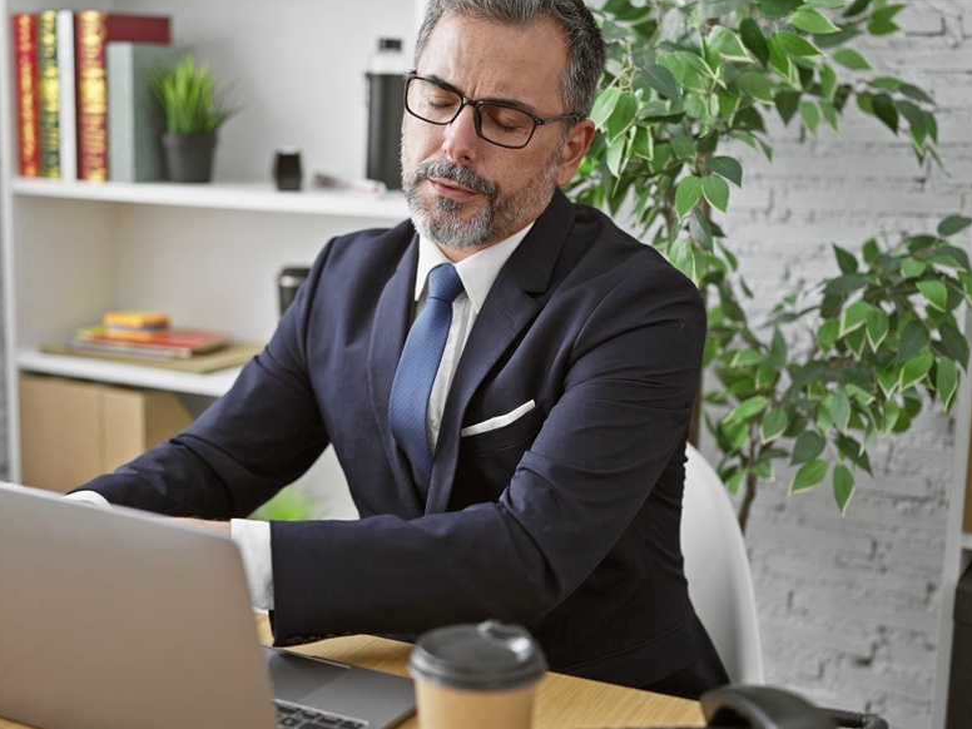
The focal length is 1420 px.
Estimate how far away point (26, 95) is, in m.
2.906
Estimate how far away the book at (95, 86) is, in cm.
282.6
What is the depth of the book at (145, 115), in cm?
280.5
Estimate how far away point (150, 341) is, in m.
2.982
